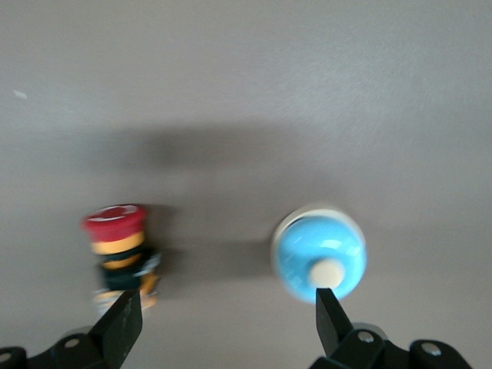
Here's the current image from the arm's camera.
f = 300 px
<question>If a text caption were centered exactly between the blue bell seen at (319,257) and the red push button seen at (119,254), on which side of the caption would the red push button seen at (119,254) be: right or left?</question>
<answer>left</answer>
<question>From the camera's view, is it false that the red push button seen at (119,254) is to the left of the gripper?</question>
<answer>no</answer>
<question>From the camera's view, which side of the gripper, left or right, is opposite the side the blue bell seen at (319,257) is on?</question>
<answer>left</answer>
